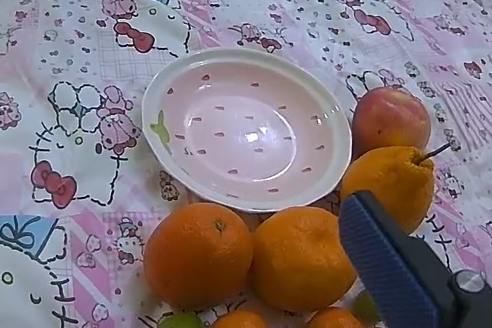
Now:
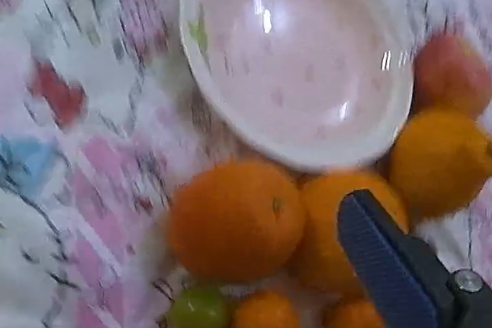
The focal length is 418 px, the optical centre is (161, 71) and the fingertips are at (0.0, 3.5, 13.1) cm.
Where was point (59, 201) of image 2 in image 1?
[59, 259]
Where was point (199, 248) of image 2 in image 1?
[170, 272]
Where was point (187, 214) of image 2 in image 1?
[156, 247]
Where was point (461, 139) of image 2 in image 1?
[391, 159]
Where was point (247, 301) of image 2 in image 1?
[221, 320]
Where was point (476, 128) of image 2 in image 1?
[410, 150]
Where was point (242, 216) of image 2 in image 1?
[206, 242]
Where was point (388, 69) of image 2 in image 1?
[328, 131]
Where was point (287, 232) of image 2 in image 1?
[250, 255]
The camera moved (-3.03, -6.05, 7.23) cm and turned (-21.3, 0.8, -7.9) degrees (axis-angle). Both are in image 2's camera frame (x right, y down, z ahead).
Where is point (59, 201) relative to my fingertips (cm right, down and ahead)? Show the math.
In image 1: (59, 259)
Lens distortion: too large to triangulate
Estimated depth ~ 22.5 cm
Right of the camera ~ -5.8 cm
Down from the camera ~ 7.4 cm
From the fingertips = (right, down, depth) - fingertips = (-5.8, 7.4, 22.5) - (0.0, 3.5, 13.1) = (-5.8, 3.9, 9.4) cm
Between the fingers? no
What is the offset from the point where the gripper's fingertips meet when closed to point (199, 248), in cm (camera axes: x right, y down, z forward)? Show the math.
In image 1: (170, 272)
Lens distortion: noticeable, but triangulation still works here
Corrected for the turn = (170, 272) rotated by (21.3, -0.8, 7.9) degrees = (149, 103)
Disparity in y = 103 - 248 = -145 px
Pixels from centre = 103 - 71 = 32 px
Depth = (focal length * move down - pixels from centre * move ahead) / disparity = (418 * (-6.05) - 32 * 7.23) / (-145) = (-2528.9 - 231.36) / (-145) = -2760.26 / (-145) = 19.0 cm
Right of the camera ~ 1.9 cm
Down from the camera ~ 8.6 cm
From the fingertips = (right, down, depth) - fingertips = (1.9, 8.6, 19.0) - (0.0, 3.5, 13.1) = (1.9, 5.1, 5.9) cm
Between the fingers? no
